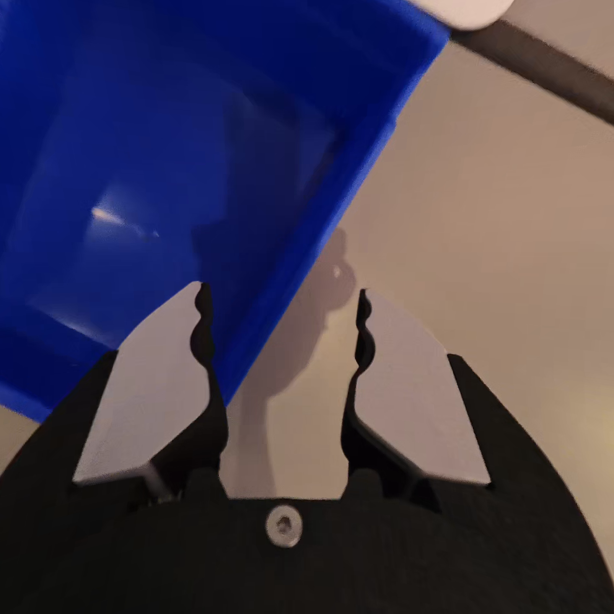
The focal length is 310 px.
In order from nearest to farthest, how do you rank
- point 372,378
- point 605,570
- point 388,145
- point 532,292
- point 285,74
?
point 605,570, point 372,378, point 285,74, point 388,145, point 532,292

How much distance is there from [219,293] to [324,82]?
0.504ft

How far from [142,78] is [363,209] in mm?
176

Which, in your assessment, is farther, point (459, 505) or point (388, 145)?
point (388, 145)

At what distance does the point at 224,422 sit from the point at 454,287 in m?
0.223

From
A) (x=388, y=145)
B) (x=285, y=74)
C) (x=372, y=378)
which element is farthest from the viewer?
(x=388, y=145)

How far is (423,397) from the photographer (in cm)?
7.8

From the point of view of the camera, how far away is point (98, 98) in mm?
205

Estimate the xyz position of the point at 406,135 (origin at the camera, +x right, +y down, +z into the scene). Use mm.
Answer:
(68, -118, 222)

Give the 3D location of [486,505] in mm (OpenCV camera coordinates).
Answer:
(32, 36, 57)

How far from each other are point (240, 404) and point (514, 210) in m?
0.258

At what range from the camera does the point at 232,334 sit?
0.243 meters

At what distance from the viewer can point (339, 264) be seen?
0.782 ft

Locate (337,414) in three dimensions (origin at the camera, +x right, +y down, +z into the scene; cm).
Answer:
(2.6, 9.4, 26.5)

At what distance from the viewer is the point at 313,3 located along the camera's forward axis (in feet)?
0.438

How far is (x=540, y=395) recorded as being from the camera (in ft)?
0.882

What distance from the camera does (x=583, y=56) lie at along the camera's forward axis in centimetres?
21.7

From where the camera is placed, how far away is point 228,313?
242 mm

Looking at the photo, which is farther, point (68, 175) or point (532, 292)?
point (532, 292)

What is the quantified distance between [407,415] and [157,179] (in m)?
0.228

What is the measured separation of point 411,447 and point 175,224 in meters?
0.220

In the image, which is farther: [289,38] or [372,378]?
[289,38]

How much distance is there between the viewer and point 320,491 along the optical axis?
11.06 inches
